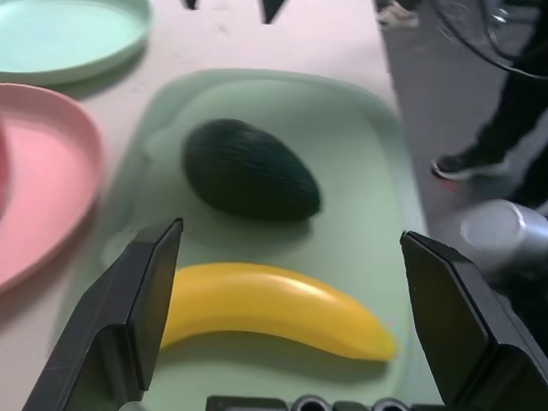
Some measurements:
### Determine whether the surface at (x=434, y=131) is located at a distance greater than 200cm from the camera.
no

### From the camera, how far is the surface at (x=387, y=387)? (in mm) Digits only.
179

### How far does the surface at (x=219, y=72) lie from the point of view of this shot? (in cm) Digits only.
33.0

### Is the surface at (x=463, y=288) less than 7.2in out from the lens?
yes

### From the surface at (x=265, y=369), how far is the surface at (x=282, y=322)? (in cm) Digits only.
3.1

